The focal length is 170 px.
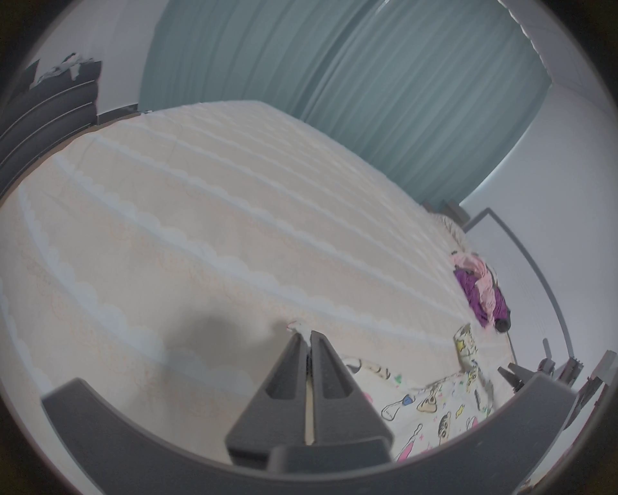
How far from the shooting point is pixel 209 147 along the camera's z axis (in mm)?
223

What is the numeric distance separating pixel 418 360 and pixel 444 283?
1.033 ft

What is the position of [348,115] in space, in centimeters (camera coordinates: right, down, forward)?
(29.5, -96.7, 100.9)

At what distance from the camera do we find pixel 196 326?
9.0cm

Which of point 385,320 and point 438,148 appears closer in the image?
point 385,320

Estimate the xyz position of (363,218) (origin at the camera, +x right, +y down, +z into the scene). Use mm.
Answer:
(112, -58, 324)

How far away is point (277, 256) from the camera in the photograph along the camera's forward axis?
0.16m

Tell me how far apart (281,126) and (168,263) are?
60.8 cm

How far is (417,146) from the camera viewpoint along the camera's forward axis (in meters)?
1.10

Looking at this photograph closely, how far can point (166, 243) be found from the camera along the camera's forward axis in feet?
0.36

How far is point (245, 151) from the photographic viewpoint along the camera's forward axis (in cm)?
26.7

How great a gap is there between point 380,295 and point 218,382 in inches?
7.74

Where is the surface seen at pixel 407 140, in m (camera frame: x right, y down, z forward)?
(0.801, -0.865, 1.080)

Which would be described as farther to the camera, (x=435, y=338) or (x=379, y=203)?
(x=379, y=203)

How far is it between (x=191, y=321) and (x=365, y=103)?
4.782 ft

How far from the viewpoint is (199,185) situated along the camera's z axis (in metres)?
0.16

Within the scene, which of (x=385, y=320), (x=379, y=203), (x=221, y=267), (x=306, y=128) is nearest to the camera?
(x=221, y=267)

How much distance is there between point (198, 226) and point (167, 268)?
4.9cm

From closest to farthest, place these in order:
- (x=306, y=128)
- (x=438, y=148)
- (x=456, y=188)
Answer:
(x=306, y=128)
(x=438, y=148)
(x=456, y=188)

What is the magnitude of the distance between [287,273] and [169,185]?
16.1 centimetres

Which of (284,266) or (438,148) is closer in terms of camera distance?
(284,266)

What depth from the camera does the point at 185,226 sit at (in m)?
0.13

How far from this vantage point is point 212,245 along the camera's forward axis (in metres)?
0.13
